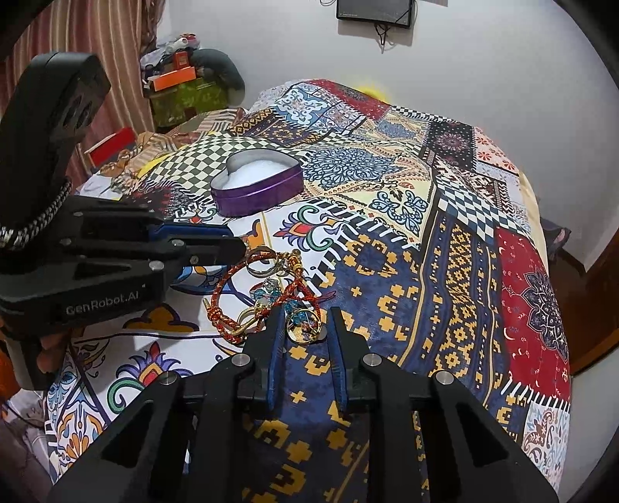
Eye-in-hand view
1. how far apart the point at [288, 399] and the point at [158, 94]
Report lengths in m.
My estimate is 1.807 meters.
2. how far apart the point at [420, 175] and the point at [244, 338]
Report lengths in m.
My estimate is 0.248 meters.
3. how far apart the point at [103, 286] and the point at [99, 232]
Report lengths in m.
My estimate is 0.070 meters.
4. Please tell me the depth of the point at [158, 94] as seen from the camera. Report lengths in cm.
Looks like 111.5 centimeters.
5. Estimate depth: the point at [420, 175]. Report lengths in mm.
That's 240 millimeters.
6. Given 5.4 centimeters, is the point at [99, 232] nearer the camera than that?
no
